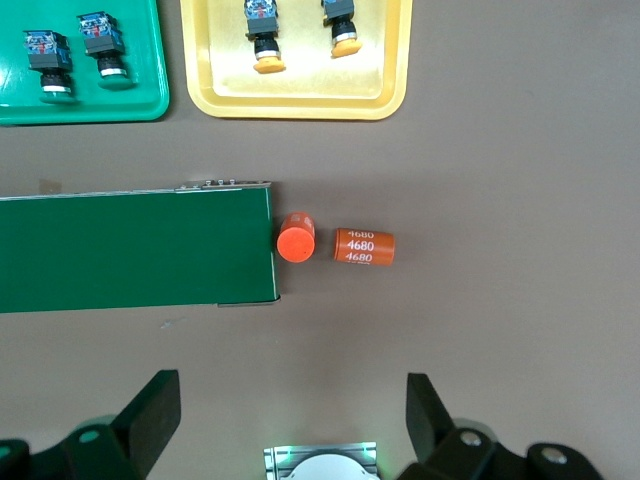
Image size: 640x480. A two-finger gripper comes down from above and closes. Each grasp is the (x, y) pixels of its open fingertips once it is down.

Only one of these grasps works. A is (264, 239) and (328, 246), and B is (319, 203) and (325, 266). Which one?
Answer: A

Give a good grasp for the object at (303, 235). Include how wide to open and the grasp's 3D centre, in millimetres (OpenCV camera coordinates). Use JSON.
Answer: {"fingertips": [[271, 234], [322, 241]], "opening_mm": 66, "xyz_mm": [-33, -5, 502]}

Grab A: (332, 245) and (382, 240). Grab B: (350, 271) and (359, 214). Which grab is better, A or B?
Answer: B

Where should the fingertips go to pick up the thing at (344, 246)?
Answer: [[350, 266], [375, 220]]

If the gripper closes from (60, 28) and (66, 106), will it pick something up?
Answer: Yes

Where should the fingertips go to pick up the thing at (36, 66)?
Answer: [[27, 67], [85, 68]]

